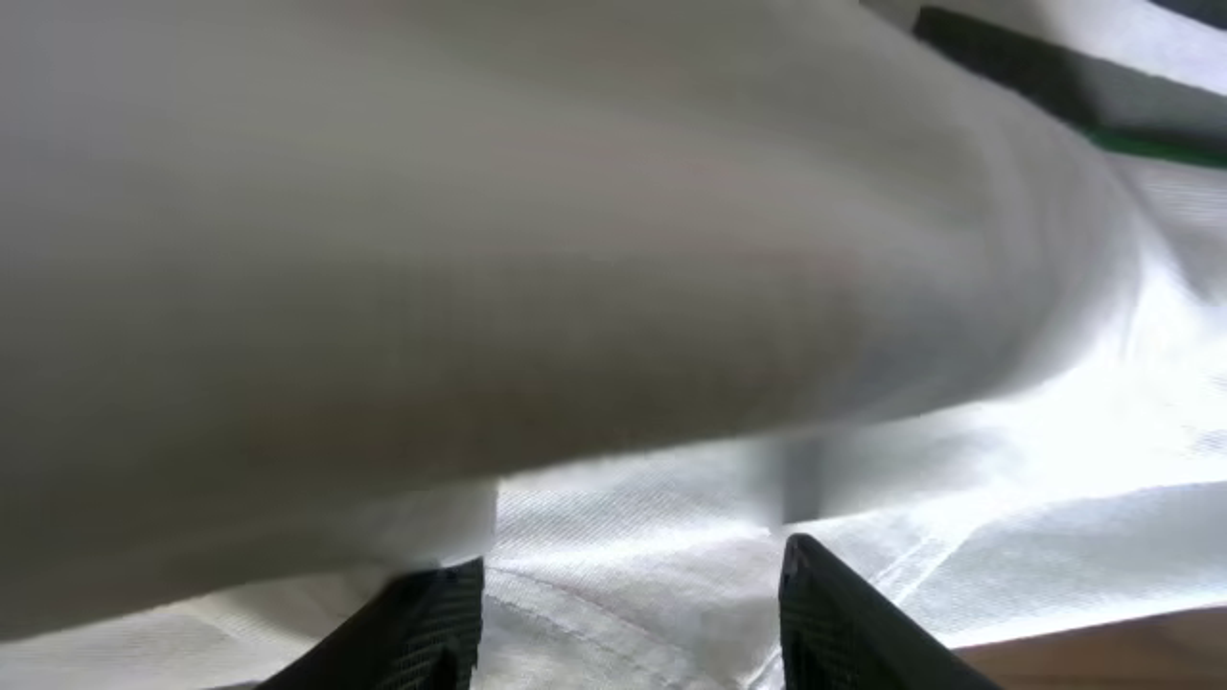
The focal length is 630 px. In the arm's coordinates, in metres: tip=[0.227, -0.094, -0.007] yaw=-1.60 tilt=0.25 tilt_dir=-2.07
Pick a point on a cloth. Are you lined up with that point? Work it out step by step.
Cloth: at (1059, 476)
Going straight down, the gripper lands at: (605, 533)
Error right in the image ≈ 0.091 m
Error up in the image ≈ -0.007 m (measured parallel to the ground, though from here the point appears above the landing spot)
Image right, in the arm's axes = (cos(yaw), sin(yaw)) = (cos(-1.60), sin(-1.60)) = (-0.029, -1.000)
Image up, in the arm's axes = (-sin(yaw), cos(yaw)) = (1.000, -0.029)
Move = error right * image right + error up * image up = 0.091 * (-0.029, -1.000) + (-0.007) * (1.000, -0.029) = (-0.010, -0.091) m
Target = tip + move = (0.227, -0.094) + (-0.010, -0.091) = (0.217, -0.185) m
Distance to move = sqrt((-0.010)^2 + (-0.091)^2) = 0.092 m
Lined up (within 0.02 m)? 0.092 >= 0.02, so no
